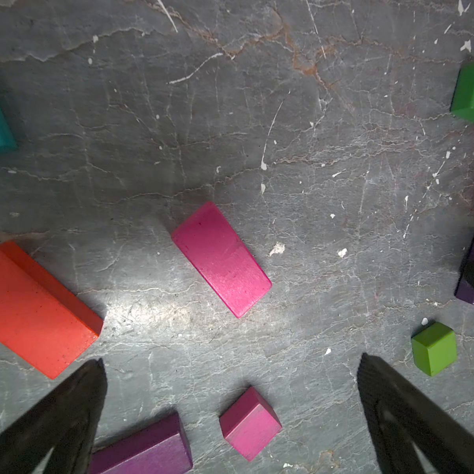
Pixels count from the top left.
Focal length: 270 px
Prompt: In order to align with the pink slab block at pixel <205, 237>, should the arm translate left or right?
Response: Easy: left.

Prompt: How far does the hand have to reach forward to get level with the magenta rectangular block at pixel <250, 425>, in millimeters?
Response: Estimated 36 millimeters.

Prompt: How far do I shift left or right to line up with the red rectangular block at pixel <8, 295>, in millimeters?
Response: For the red rectangular block at pixel <8, 295>: 100 millimeters left.

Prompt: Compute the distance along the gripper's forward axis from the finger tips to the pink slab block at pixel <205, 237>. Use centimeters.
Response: 6.2 centimeters ahead.

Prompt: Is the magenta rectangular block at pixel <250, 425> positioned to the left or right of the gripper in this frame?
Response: Right, as far as I can tell.

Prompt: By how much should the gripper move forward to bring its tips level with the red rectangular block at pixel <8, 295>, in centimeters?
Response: Looks like 3.1 centimeters.

